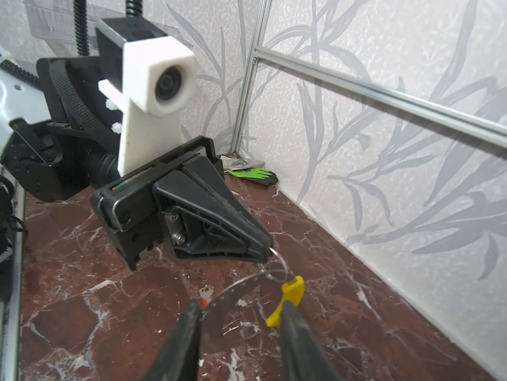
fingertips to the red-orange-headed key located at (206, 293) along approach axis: 10.0 inches.
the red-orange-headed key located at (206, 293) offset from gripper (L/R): Left: 2.3 inches.
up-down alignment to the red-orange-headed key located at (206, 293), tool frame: Down: 12.2 inches.
